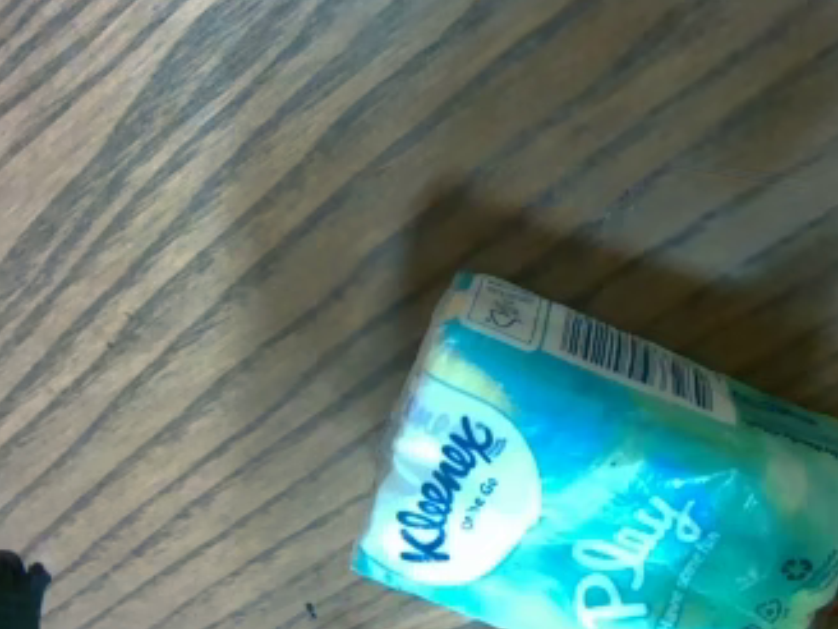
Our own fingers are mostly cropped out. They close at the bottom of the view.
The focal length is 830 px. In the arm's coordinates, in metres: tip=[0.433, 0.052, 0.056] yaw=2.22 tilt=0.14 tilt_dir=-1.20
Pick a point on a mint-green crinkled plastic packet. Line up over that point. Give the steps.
Mint-green crinkled plastic packet: pixel (624, 507)
Going straight down, the gripper lands at: (503, 439)
Error right in the image ≈ 0.019 m
Error up in the image ≈ -0.010 m
Image right, in the arm's axes = (cos(yaw), sin(yaw)) = (cos(2.22), sin(2.22)) = (-0.605, 0.797)
Image up, in the arm's axes = (-sin(yaw), cos(yaw)) = (-0.797, -0.605)
Move = error right × image right + error up × image up = 0.019 × (-0.605, 0.797) + (-0.010) × (-0.797, -0.605) = (-0.004, 0.021) m
Goal = tip + move = (0.433, 0.052) + (-0.004, 0.021) = (0.429, 0.073) m
Length of the move = √((-0.004)² + 0.021²) = 0.021 m
Lined up before moving (within 0.02 m)? 0.021 ≥ 0.02, so no
